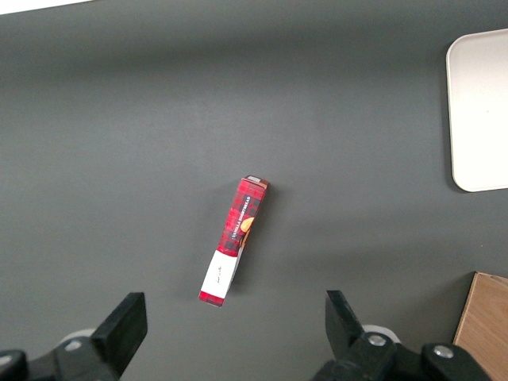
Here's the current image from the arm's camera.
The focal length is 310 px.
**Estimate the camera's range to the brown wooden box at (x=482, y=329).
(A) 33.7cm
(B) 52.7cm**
(B)

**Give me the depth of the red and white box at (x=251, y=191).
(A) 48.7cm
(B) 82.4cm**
(A)

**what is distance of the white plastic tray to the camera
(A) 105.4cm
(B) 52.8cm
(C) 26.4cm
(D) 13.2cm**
(B)

